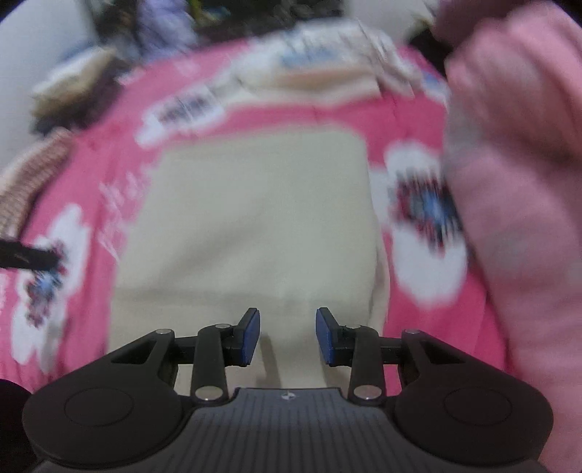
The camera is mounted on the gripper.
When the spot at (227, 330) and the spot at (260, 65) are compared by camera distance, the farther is the spot at (260, 65).
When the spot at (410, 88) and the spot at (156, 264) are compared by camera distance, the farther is the spot at (410, 88).
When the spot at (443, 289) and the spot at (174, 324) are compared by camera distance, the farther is the spot at (443, 289).
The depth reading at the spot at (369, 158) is 33.0 cm.
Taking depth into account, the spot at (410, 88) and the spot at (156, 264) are 53.5 cm apart.
